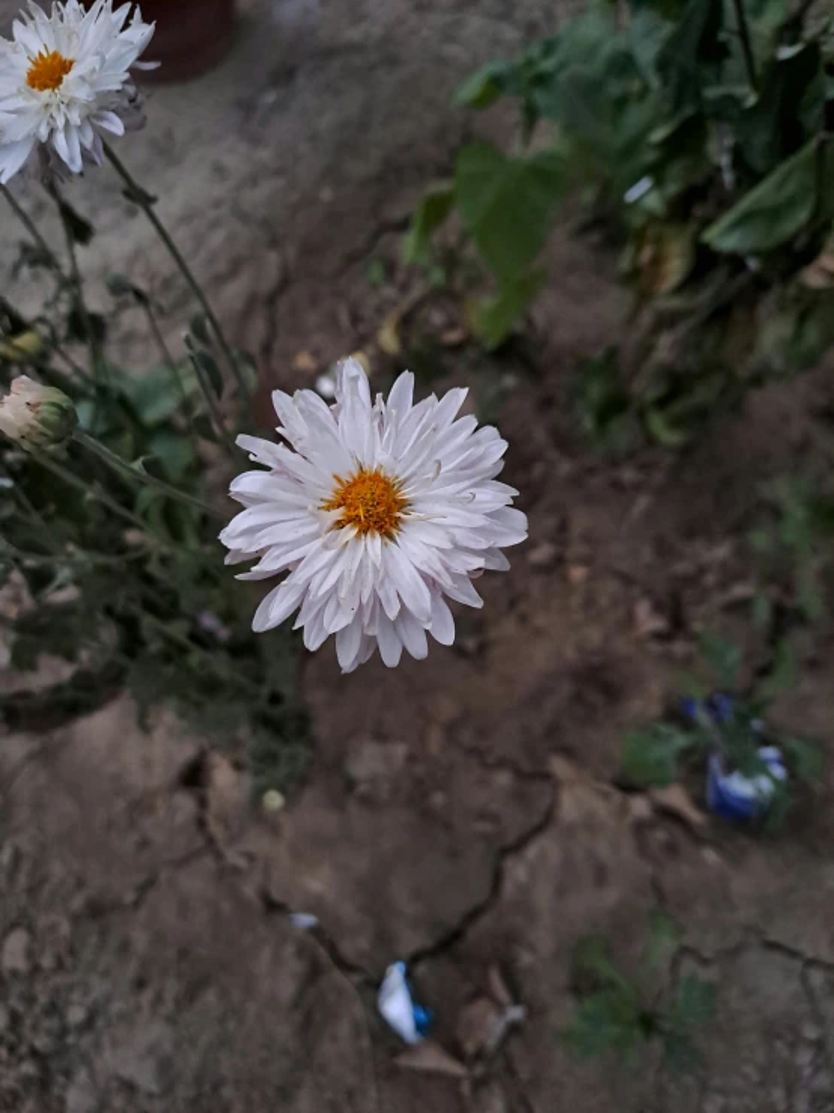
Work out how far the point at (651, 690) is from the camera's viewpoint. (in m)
0.627 meters
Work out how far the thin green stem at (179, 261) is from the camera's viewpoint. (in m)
0.453 meters
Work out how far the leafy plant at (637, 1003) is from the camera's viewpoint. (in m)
0.539 meters
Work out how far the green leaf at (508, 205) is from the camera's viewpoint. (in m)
0.615 meters
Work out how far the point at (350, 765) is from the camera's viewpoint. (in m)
0.603 meters
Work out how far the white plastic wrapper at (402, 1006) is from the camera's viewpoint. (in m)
0.534 meters
